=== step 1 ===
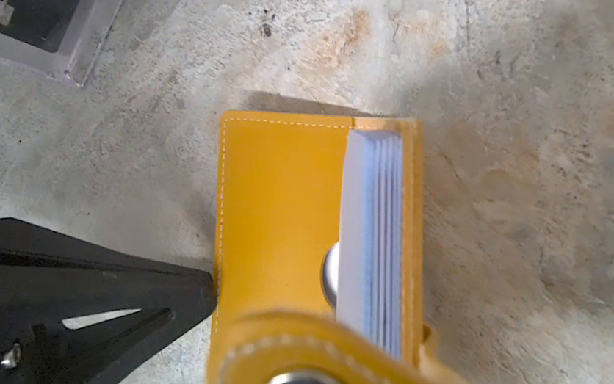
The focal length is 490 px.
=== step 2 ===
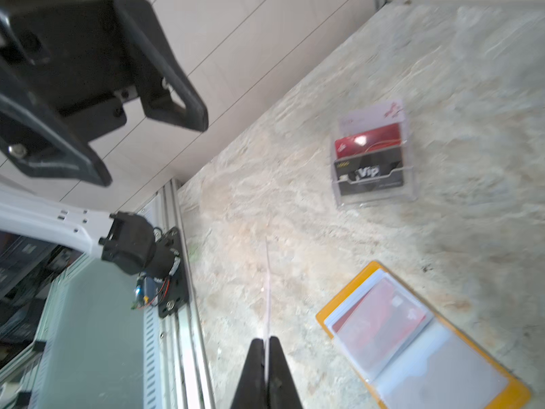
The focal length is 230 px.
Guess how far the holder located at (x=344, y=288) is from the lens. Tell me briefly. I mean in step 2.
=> 30.0cm, roughly.
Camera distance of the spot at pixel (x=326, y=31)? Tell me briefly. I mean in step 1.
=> 18.8cm.
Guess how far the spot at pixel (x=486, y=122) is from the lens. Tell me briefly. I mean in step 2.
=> The camera is 33.5cm from the spot at pixel (x=486, y=122).
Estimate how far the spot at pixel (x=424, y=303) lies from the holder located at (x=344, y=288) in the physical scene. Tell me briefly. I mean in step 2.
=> My estimate is 8.6cm.
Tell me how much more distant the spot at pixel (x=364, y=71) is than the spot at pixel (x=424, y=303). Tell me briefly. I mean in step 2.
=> It's 26.4cm farther away.
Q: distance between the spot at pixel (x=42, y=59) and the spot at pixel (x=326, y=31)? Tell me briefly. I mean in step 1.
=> ~18.1cm
